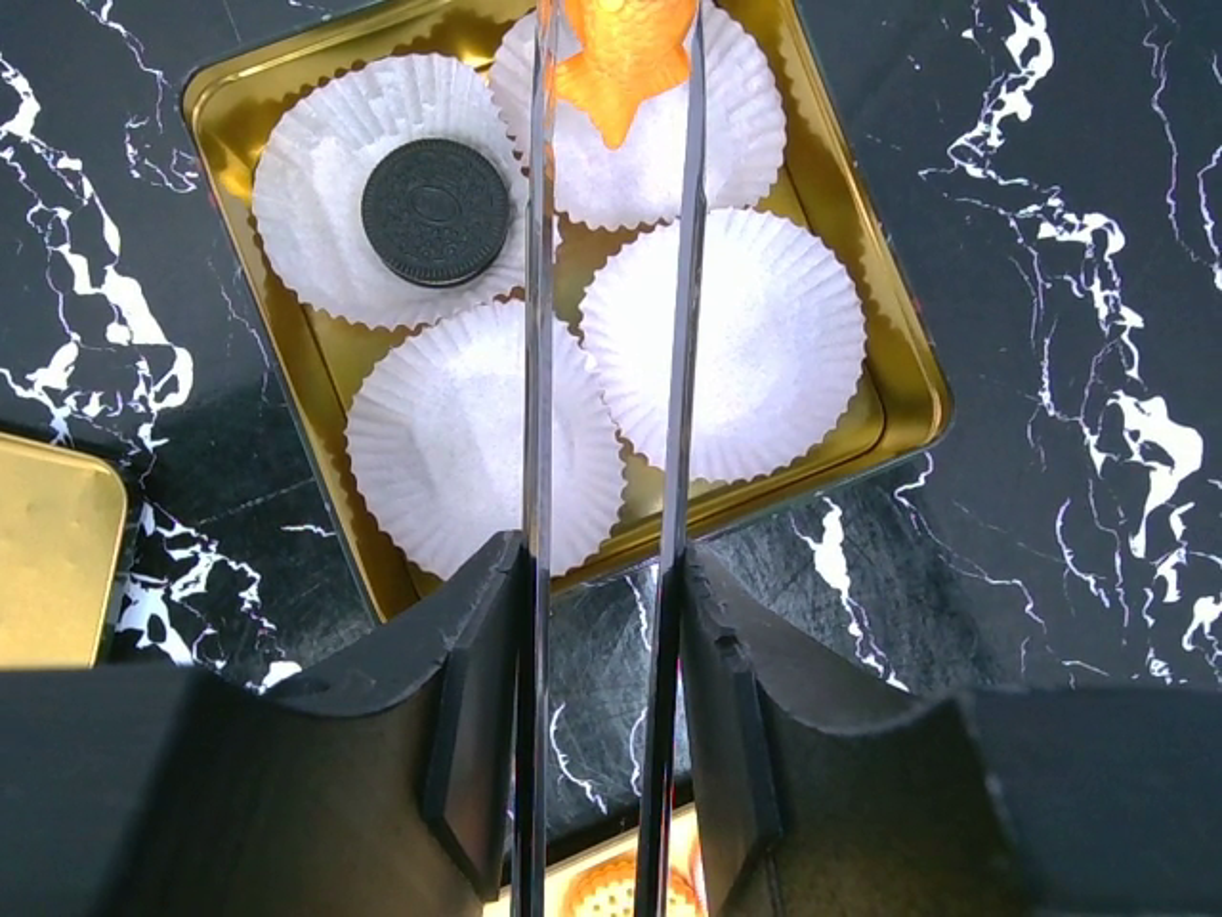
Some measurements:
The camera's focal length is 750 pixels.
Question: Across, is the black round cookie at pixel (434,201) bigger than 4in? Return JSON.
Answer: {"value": false}

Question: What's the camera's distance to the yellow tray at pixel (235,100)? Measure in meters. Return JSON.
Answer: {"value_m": 0.215}

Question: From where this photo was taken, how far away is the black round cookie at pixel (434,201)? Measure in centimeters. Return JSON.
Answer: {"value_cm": 23.3}

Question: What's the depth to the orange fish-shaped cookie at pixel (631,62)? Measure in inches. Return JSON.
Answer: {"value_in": 7.7}

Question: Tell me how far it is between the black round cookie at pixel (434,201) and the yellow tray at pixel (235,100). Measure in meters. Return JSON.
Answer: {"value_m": 0.062}

